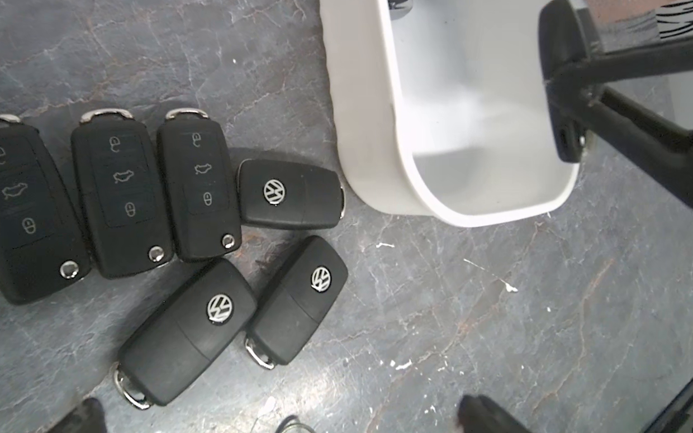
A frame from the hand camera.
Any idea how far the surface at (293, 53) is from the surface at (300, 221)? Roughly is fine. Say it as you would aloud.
ten centimetres
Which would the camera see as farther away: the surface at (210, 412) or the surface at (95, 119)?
the surface at (210, 412)
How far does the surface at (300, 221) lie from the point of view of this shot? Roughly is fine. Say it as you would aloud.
twenty centimetres
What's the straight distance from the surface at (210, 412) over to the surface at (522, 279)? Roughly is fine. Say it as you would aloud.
twenty-seven centimetres
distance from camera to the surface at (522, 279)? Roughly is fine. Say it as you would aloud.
thirty-four centimetres
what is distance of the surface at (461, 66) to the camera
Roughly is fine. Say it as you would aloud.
thirty-one centimetres
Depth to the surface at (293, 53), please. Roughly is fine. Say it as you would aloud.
twenty-two centimetres
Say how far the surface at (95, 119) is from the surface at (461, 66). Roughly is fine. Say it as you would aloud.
twenty-seven centimetres
